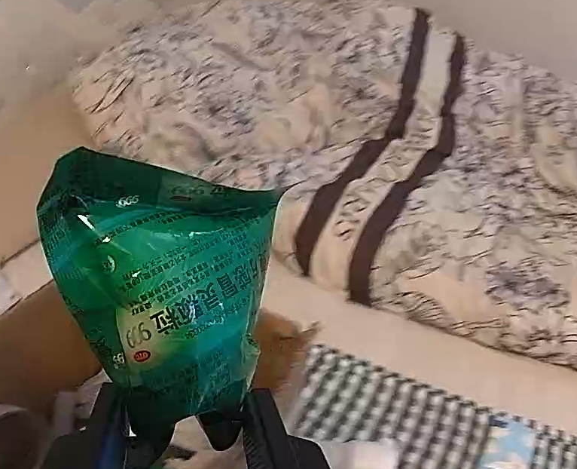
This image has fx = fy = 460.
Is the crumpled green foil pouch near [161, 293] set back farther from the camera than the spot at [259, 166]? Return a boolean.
False
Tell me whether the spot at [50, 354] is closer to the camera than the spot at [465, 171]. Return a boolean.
True
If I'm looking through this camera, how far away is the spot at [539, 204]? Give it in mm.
Roughly 686 mm.
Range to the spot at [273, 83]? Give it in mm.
Roughly 846 mm.
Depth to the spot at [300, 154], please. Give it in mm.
Roughly 747 mm.
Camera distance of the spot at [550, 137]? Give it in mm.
Roughly 748 mm.
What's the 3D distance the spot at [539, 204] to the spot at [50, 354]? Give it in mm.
Roughly 723 mm.
